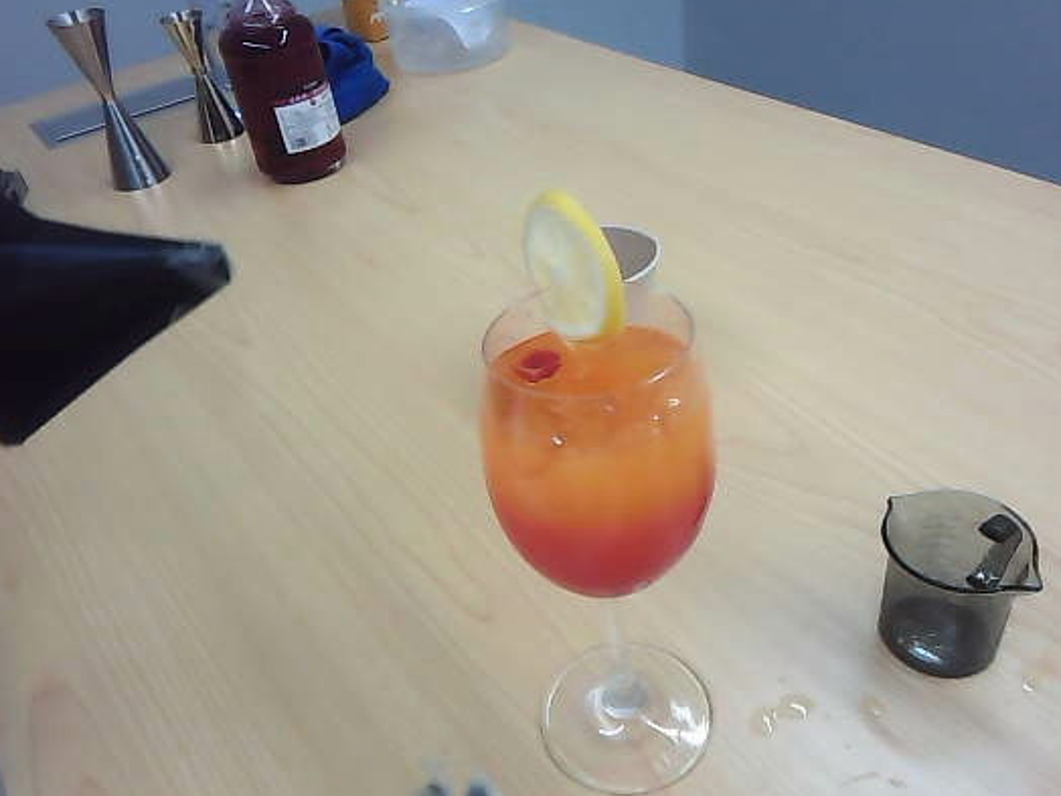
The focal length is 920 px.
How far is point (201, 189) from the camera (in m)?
0.916
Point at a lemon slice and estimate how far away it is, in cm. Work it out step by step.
Position in the image: (572, 266)
Opposite edges: (544, 191), (599, 337)
Size in pixels = √((599 − 544)² + (337 − 191)²) = 156 px
Real size ≈ 4.9 cm
Depth = focal length × real size ÷ size in pixels = 920 × 4.9 ÷ 156 = 28.9 cm
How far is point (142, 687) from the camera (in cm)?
44.8
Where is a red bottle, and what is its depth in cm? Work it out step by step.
Position in the image: (266, 41)
Opposite edges: (233, 84), (320, 56)
Size in pixels = √((320 − 233)² + (84 − 56)²) = 91 px
Real size ≈ 8.3 cm
Depth = focal length × real size ÷ size in pixels = 920 × 8.3 ÷ 91 = 83.9 cm
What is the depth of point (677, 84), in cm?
98.5
